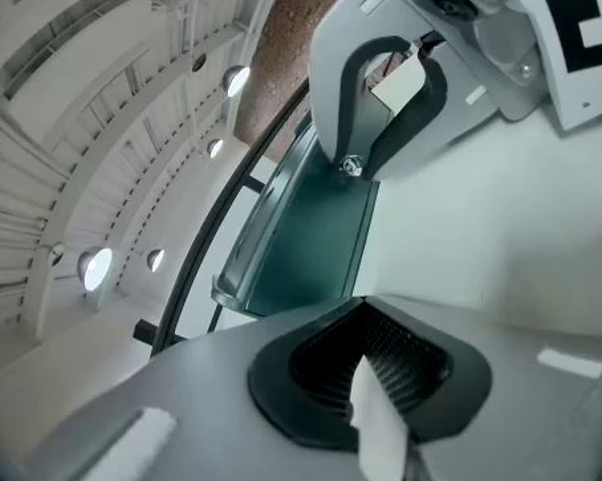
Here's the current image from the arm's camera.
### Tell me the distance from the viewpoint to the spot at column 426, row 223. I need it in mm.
About 103 mm.

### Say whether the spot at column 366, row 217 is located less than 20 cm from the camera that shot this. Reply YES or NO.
YES.

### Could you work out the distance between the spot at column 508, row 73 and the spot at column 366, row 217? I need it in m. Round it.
About 0.13 m.

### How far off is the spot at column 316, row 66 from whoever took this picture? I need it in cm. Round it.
About 8 cm.

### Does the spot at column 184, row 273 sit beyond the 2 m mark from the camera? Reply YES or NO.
NO.

